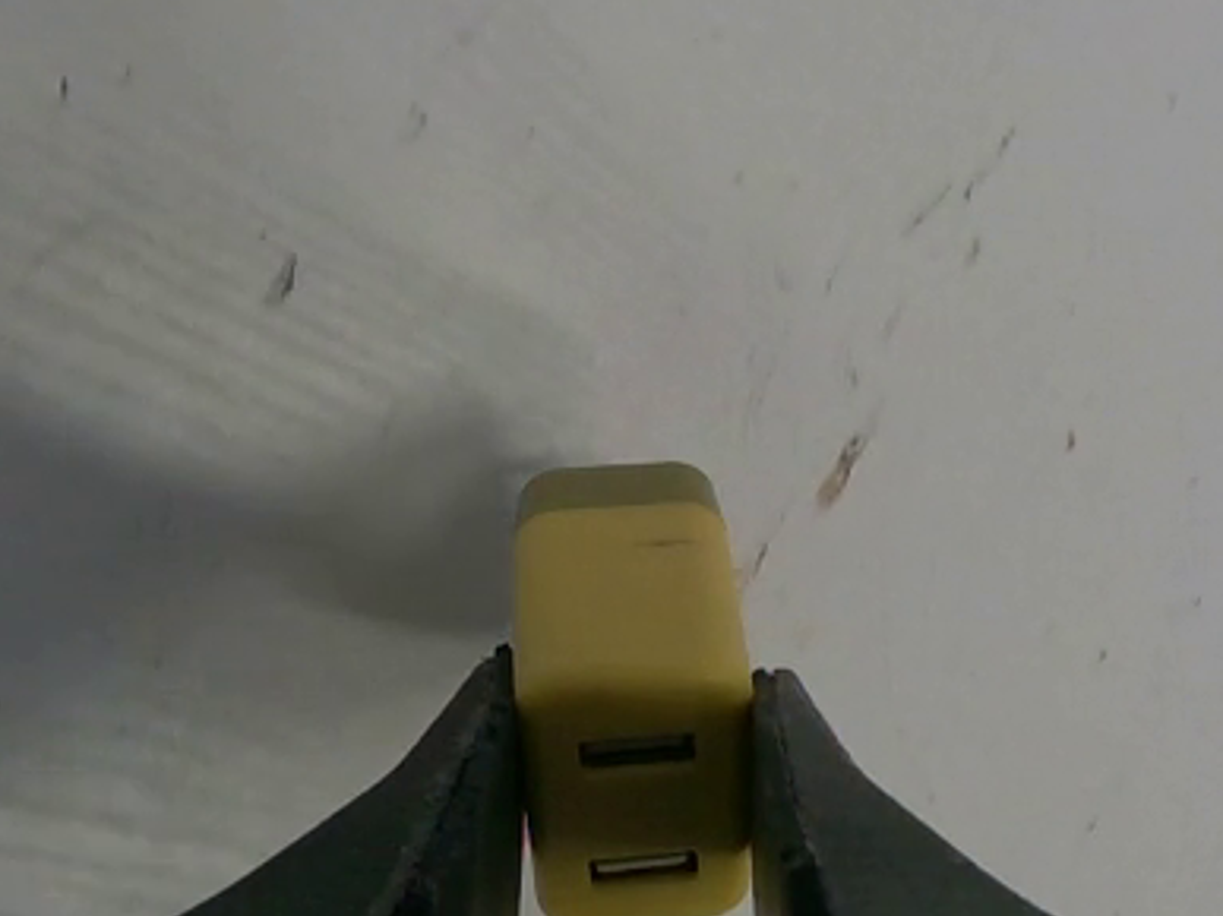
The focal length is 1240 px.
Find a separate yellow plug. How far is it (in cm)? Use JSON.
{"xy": [630, 642], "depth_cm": 13.3}
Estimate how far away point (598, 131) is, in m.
0.18
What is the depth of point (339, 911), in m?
0.08
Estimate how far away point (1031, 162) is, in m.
0.24
